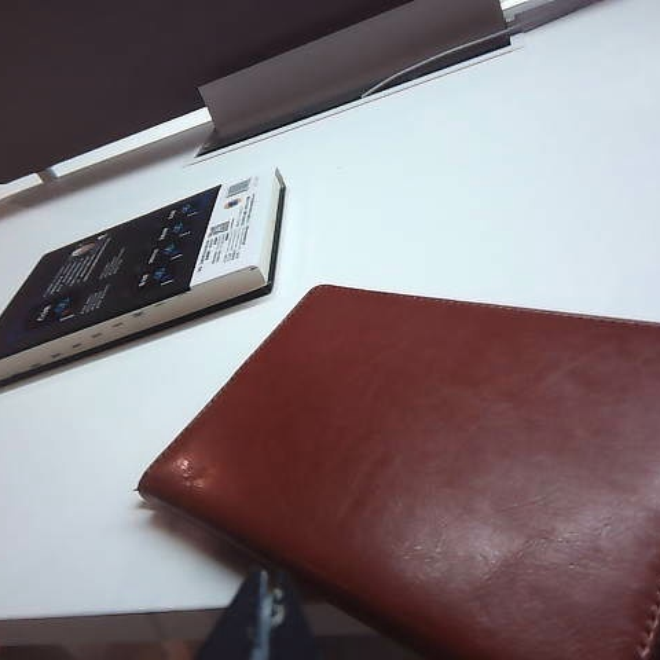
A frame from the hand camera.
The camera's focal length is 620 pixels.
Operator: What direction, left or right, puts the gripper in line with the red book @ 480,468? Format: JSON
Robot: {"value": "right"}
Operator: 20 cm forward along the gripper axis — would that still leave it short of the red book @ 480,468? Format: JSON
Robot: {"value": false}
